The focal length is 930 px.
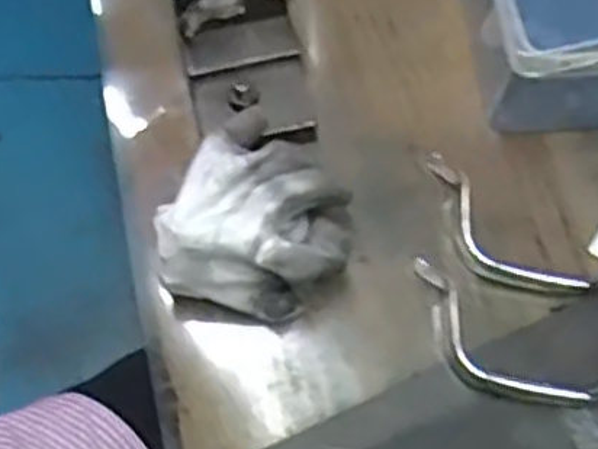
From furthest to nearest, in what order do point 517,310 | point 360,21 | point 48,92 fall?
point 48,92 → point 360,21 → point 517,310

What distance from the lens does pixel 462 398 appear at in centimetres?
45.9

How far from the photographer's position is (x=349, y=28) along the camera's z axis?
1.809 ft

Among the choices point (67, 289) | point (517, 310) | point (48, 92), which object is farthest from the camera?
point (48, 92)

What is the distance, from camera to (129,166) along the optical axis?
501mm

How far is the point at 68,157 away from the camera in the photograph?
1.40 meters

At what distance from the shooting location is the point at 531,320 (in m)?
0.49

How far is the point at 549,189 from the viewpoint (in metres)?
0.52

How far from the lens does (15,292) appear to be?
1298 mm

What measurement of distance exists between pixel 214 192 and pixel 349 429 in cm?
13.2

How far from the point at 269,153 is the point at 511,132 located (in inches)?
6.11

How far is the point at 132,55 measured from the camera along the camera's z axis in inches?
21.06

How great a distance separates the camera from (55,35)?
146.8 centimetres

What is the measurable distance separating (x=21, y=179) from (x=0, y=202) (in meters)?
0.05

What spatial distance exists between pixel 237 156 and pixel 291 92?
0.278ft

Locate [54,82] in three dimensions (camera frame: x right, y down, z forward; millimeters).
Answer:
(-386, -225, 1455)

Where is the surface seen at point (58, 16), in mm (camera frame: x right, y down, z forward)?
(-384, -332, 1474)

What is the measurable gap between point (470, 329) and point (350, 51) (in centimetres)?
17.7

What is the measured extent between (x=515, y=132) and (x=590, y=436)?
17.1 cm

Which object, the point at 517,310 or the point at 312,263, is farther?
the point at 517,310

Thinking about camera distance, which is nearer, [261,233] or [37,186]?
[261,233]

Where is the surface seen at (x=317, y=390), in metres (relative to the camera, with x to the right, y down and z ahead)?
(0.009, 0.082, 0.465)

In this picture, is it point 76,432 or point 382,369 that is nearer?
point 382,369
